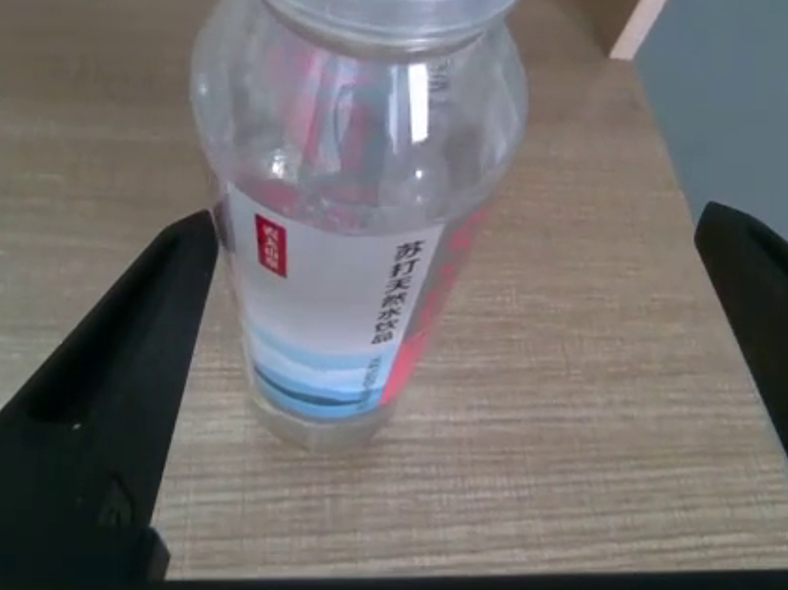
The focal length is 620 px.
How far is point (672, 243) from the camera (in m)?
0.312
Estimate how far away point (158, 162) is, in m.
0.280
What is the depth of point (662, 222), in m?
0.318
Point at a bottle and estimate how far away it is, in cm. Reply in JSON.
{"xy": [362, 205], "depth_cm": 9.9}
